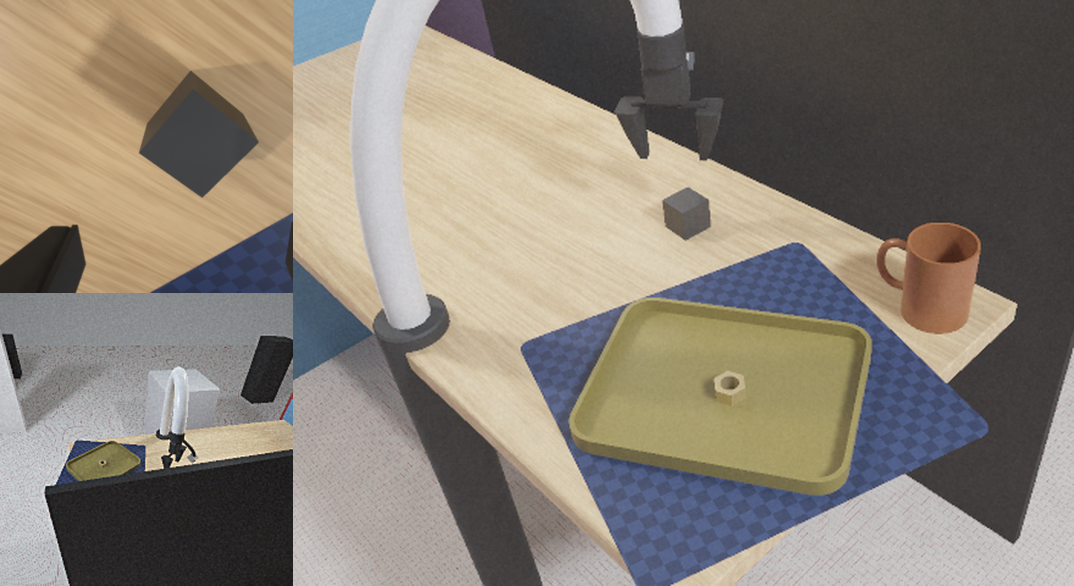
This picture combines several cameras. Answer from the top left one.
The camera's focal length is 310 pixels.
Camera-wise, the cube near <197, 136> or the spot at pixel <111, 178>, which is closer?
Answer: The nearer one is the cube near <197, 136>.
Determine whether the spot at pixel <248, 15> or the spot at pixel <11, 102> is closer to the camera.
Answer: The nearer one is the spot at pixel <248, 15>.
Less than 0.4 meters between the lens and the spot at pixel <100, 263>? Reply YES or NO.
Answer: YES.
